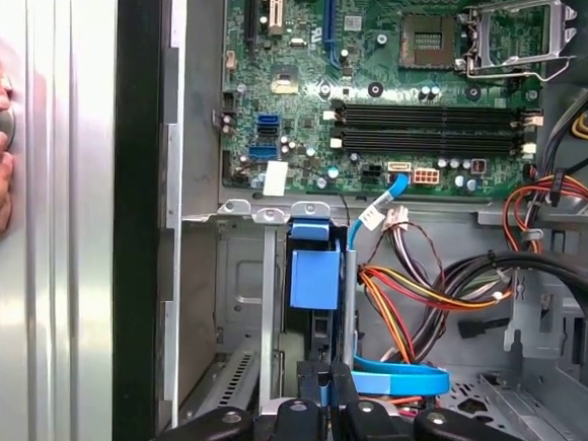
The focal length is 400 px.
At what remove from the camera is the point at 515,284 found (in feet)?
0.87

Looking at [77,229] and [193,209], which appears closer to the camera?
[193,209]

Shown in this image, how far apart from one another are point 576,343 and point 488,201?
13.3cm

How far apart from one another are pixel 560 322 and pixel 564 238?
58 millimetres

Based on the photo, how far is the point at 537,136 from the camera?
1.018 ft

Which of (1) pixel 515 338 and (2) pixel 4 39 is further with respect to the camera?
(2) pixel 4 39

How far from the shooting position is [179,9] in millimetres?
170

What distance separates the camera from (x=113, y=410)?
0.17 metres

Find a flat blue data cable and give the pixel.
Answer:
(399, 383)

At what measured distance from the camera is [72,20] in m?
0.34

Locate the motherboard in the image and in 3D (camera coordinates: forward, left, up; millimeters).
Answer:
(379, 78), at (312, -67, 111)

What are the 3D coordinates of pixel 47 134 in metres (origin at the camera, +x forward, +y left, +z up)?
(0.350, 0.216, 0.075)

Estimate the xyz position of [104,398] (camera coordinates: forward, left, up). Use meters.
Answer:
(0.357, 0.170, -0.161)

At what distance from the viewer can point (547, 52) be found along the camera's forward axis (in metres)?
0.28

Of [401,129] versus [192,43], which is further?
[401,129]

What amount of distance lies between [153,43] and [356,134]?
0.18m

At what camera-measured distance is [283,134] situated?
31.8 cm

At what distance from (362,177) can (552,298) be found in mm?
156

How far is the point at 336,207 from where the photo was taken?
1.059ft
